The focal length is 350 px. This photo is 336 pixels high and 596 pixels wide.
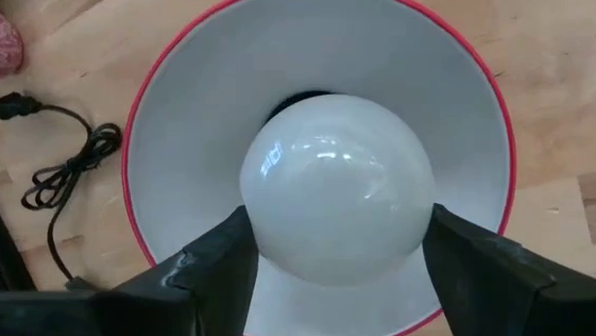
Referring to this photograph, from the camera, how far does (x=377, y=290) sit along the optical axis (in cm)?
11.6

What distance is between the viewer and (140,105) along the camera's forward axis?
0.101 m

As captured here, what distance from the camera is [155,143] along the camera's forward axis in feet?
0.350

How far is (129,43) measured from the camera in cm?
27.2

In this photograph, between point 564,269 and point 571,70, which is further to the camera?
point 571,70

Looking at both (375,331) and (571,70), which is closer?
(375,331)

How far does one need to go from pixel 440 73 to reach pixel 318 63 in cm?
3.5

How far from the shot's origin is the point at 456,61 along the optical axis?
92 mm

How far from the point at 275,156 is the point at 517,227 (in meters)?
0.190

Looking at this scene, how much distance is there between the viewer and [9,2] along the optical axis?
305 millimetres

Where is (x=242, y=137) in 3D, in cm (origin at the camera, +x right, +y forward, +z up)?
(-1.8, 11.1, 1.0)

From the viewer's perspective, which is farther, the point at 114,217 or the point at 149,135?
the point at 114,217

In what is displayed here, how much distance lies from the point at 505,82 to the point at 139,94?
190 millimetres

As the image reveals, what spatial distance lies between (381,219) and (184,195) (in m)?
0.065

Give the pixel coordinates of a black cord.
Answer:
(65, 170)

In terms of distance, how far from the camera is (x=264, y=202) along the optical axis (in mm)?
93

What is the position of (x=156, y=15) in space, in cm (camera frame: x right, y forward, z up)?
(-10.6, 25.7, 11.5)

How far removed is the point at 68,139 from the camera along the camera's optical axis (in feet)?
1.067

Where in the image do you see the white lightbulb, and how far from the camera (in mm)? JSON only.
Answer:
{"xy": [338, 185], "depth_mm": 87}
